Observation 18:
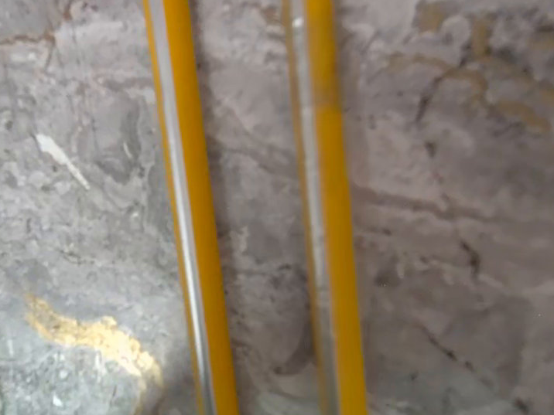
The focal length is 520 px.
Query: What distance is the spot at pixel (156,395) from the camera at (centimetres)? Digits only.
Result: 9.8
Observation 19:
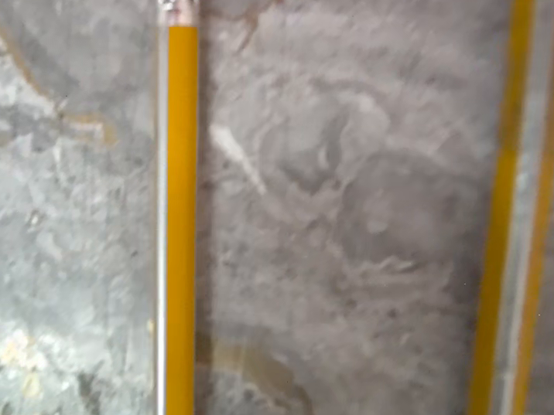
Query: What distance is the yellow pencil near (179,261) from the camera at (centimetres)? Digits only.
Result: 8.6
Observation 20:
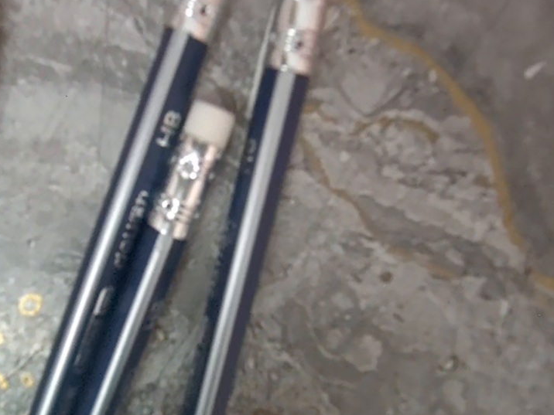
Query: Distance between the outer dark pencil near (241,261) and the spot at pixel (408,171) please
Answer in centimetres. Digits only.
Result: 3.0
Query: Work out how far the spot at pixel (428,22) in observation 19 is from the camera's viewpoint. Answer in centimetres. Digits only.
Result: 8.6
